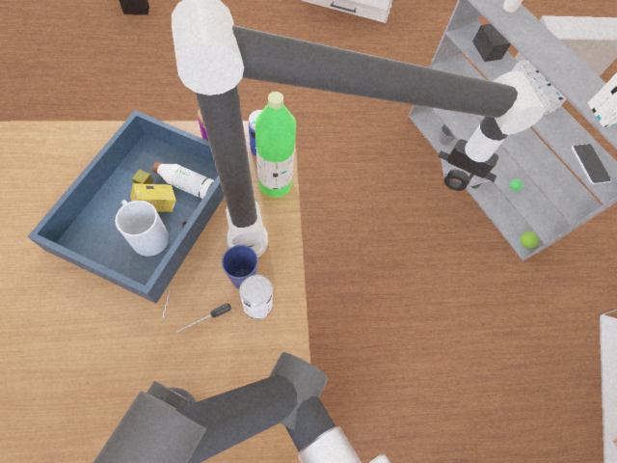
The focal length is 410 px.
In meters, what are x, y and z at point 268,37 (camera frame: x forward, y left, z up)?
(0.491, 0.048, 0.233)

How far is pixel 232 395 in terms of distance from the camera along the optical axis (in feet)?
1.534

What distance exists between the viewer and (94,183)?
100.5cm

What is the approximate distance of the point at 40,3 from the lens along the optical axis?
222.4cm

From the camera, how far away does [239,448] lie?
0.812 m

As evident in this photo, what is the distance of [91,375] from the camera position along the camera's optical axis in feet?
2.780

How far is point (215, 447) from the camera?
421mm

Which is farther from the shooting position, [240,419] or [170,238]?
[170,238]

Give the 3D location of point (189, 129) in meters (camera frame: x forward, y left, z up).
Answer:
(1.134, 0.329, 0.281)

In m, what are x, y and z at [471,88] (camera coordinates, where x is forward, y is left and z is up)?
(0.643, -0.256, 0.225)

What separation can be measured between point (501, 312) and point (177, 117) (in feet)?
5.546

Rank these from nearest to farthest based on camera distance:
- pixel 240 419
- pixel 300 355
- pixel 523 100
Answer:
pixel 240 419, pixel 523 100, pixel 300 355

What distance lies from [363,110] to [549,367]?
1399mm

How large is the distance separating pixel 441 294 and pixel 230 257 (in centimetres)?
108.3

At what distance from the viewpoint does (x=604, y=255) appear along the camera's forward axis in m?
1.824

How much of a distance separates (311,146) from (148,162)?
100.8 cm

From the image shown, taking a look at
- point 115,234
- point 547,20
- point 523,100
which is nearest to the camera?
point 523,100

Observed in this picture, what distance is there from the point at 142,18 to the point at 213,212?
1773 millimetres

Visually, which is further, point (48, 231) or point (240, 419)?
point (48, 231)

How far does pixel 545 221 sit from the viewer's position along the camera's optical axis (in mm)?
1672

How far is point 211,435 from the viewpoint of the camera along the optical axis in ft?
1.363

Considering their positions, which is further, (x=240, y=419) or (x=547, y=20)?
(x=547, y=20)

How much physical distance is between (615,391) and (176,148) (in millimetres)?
1794
